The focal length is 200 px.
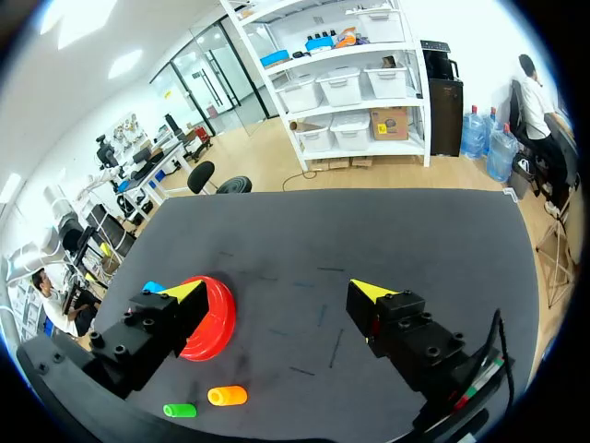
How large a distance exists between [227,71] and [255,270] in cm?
383.0

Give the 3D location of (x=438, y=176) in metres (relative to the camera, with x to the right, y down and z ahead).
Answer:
(1.179, -0.295, 1.124)

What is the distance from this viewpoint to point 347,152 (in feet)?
4.72

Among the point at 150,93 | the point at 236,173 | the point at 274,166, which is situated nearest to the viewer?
the point at 274,166

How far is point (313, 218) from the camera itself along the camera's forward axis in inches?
14.69

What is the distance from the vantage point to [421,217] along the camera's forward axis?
0.898 ft

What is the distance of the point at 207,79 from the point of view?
308.5 cm

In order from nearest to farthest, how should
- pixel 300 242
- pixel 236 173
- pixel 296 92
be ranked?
pixel 300 242 → pixel 296 92 → pixel 236 173

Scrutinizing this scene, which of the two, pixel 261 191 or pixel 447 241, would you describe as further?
pixel 261 191

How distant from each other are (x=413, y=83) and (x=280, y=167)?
1532 millimetres

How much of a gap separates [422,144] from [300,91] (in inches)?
40.15

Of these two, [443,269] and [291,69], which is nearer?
[443,269]

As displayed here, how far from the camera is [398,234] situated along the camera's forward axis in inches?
10.84

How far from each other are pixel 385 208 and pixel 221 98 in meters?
4.21

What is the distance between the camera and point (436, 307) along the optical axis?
17.6cm

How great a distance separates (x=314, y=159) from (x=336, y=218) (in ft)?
4.54

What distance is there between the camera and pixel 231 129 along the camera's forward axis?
12.629 feet

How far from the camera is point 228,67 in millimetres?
2713

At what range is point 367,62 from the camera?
1.09 meters

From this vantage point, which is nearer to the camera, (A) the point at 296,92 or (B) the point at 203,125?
(A) the point at 296,92

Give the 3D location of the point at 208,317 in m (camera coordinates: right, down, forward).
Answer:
(-0.127, 0.174, 0.281)

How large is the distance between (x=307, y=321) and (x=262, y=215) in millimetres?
257

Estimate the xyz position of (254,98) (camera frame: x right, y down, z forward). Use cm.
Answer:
(-54.9, -222.2, 319.8)
